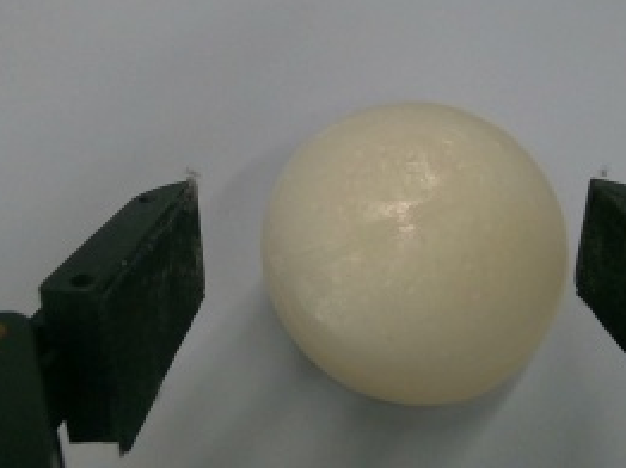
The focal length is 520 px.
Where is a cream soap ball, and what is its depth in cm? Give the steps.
Location: (414, 251)
Edges: (264, 254), (567, 254)
Size in pixels = 567 − 264 = 303 px
True size ≈ 6.2 cm
Distance = focal length × true size ÷ size in pixels = 520 × 6.2 ÷ 303 = 10.6 cm
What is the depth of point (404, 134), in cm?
11.4
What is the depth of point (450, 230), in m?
0.10
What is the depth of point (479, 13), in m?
0.18
